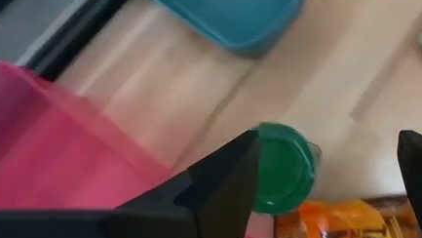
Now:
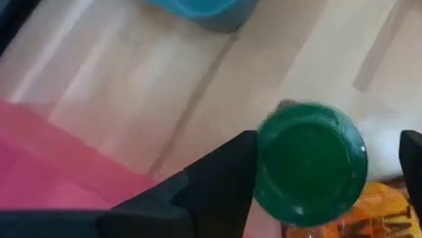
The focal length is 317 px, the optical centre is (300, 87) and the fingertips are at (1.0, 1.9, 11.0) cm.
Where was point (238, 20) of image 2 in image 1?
[261, 51]
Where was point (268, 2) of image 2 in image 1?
[288, 39]
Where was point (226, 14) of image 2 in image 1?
[252, 45]
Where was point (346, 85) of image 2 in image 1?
[344, 114]
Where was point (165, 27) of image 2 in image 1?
[203, 50]
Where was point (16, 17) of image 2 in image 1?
[92, 31]
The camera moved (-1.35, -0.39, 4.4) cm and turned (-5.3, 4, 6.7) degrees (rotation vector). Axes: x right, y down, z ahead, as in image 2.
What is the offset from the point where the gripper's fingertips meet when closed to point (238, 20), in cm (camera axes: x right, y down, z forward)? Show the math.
Match in image 1: (261, 51)
Lens distortion: small
Without the rotation = (261, 51) rotated by (5.3, -4, -6.7) degrees = (232, 27)
Shift in y = 27 - 20 = 7 px, too small to triangulate
Depth ≈ 21.5 cm
Right of the camera = (x - centre x) · depth / focal length = (238 - 300) · 21.5 / 317 = -4.2 cm
Down from the camera = (y - centre y) · depth / focal length = (20 - 87) · 21.5 / 317 = -4.5 cm
From the fingertips = (right, down, depth) - fingertips = (-4.2, -4.5, 21.5) - (1.0, 1.9, 11.0) = (-5.2, -6.4, 10.5) cm
Is that point where the fingertips would close? no
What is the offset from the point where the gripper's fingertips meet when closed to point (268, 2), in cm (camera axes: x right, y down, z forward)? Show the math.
Match in image 1: (288, 39)
Lens distortion: small
Without the rotation = (288, 39) rotated by (5.3, -4, -6.7) degrees = (258, 11)
Shift in x = 258 - 268 = -10 px
Pixels from centre = 258 - 300 = -42 px
Depth = (focal length · move right - pixels from centre · move ahead) / shift = (317 · (-1.35) - (-42) · 4.4) / (-10) = (-427.95 - (-184.8)) / (-10) = -243.15 / (-10) = 24.3 cm
Right of the camera = (x - centre x) · depth / focal length = (268 - 300) · 24.3 / 317 = -2.5 cm
Down from the camera = (y - centre y) · depth / focal length = (2 - 87) · 24.3 / 317 = -6.5 cm
From the fingertips = (right, down, depth) - fingertips = (-2.5, -6.5, 24.3) - (1.0, 1.9, 11.0) = (-3.5, -8.4, 13.3) cm
Is that point where the fingertips would close? no
